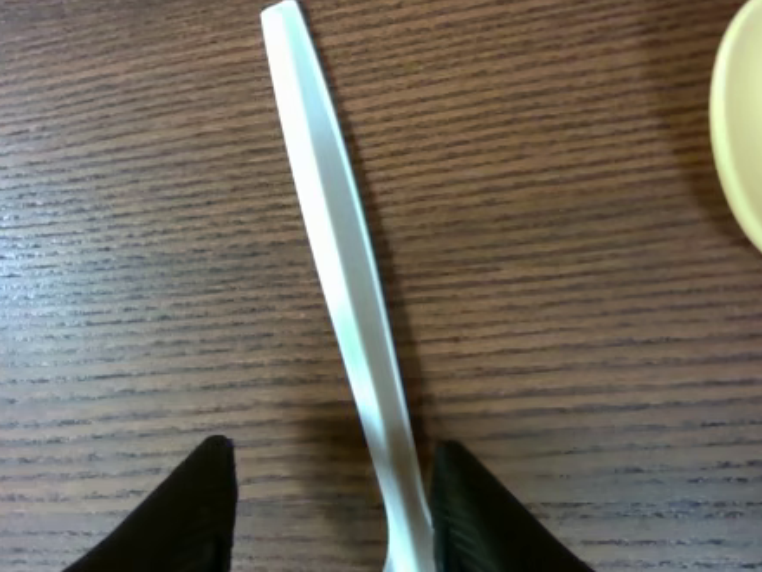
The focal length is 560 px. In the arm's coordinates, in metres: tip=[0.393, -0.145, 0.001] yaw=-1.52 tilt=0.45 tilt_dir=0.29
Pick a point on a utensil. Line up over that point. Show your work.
Utensil: at (328, 200)
Where the gripper would land: (339, 442)
Offset right in the image ≈ -0.003 m
Offset up in the image ≈ 0.045 m
Image right, in the arm's axes = (cos(yaw), sin(yaw)) = (cos(-1.52), sin(-1.52)) = (0.051, -0.999)
Image up, in the arm's axes = (-sin(yaw), cos(yaw)) = (0.999, 0.051)
Move = offset right · image right + offset up · image up = -0.003 · (0.051, -0.999) + 0.045 · (0.999, 0.051) = (0.045, 0.005) m
Target = tip + move = (0.393, -0.145) + (0.045, 0.005) = (0.438, -0.140) m
Length of the move = √(0.045² + 0.005²) = 0.045 m
Already lined up (within 0.02 m)? 0.045 ≥ 0.02, so no
